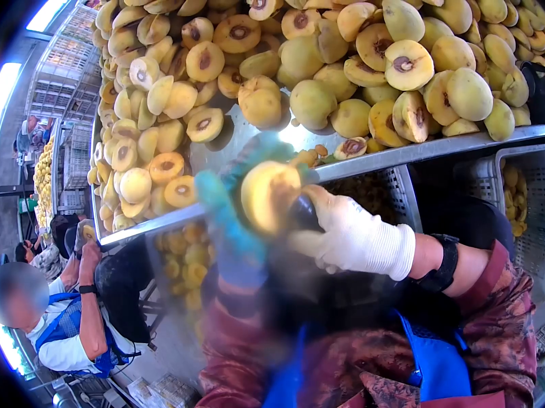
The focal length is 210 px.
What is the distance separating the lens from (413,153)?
0.204m

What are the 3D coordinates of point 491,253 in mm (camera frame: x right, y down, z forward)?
(241, 55, 130)

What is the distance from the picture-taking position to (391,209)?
20.82 inches

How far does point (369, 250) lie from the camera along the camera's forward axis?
0.163 meters

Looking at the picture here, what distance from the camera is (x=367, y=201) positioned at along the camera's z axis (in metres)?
0.577

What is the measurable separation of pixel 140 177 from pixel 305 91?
0.973 ft

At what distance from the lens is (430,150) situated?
0.195 meters

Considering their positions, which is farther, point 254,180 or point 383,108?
point 383,108

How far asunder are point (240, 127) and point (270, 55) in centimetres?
13.1

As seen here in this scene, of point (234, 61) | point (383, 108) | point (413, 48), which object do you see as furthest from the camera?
point (234, 61)

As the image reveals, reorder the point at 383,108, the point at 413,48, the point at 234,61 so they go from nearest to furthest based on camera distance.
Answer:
the point at 413,48
the point at 383,108
the point at 234,61

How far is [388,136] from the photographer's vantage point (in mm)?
219

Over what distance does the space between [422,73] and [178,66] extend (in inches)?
15.12

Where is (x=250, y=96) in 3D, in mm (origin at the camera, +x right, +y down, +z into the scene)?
(-35, -156, 274)

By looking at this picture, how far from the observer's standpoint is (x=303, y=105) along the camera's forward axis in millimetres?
249

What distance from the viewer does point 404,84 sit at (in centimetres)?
17.3

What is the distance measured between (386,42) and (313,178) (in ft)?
0.670

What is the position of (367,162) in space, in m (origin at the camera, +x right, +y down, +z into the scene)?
(0.112, -0.050, 0.226)

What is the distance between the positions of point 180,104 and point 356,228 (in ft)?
1.040

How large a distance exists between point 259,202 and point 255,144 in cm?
5.3

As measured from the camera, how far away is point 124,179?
30.1 centimetres

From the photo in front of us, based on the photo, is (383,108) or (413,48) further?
(383,108)
